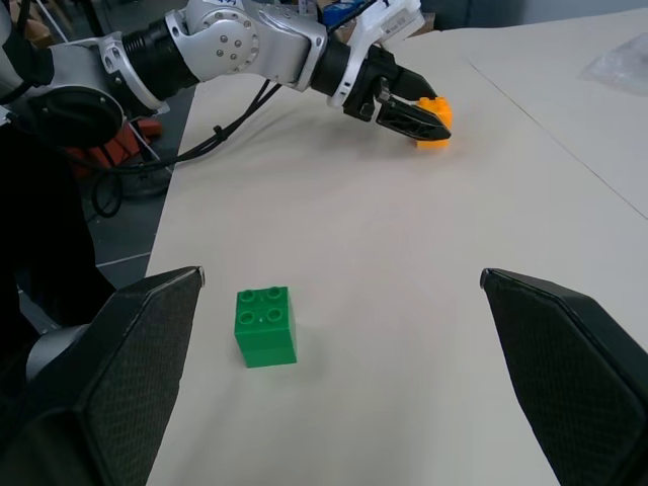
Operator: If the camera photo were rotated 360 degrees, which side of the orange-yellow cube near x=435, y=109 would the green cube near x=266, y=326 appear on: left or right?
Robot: left
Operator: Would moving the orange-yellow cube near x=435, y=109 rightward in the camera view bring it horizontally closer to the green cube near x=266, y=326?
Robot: no
